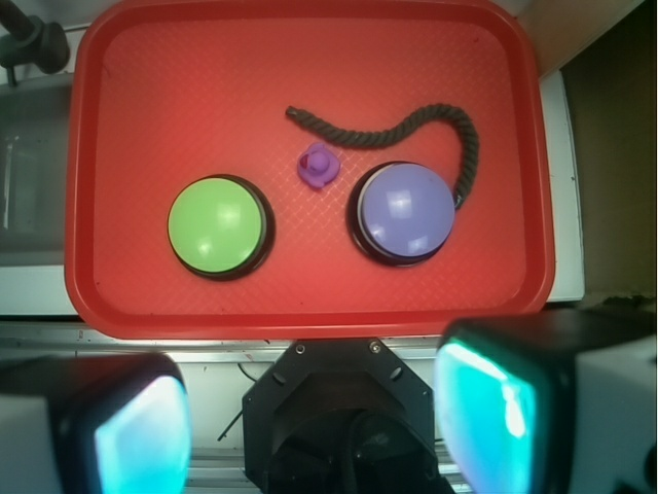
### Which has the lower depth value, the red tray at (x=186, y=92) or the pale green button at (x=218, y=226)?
the pale green button

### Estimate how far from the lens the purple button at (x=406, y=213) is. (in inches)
9.9 inches

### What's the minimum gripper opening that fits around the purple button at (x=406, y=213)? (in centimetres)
7.4 centimetres

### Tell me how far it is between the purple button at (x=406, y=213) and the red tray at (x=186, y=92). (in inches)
8.5 inches

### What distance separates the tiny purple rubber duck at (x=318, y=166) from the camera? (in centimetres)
26.3 centimetres

